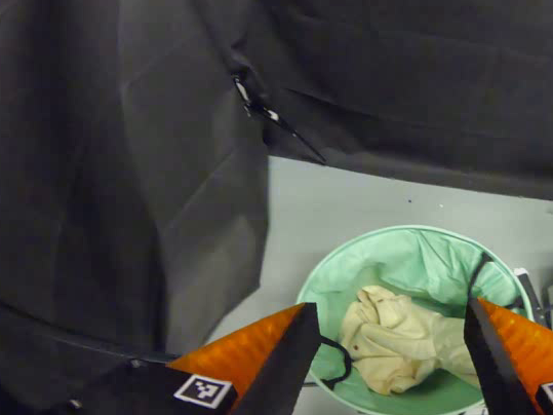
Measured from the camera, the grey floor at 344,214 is 48.3 inches away.
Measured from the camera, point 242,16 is 31.4 inches away.
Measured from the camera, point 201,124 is 36.3 inches away.
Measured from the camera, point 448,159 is 40.5 inches away.
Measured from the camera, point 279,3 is 28.9 inches away.
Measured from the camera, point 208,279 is 43.0 inches away.
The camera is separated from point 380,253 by 25.1 inches.
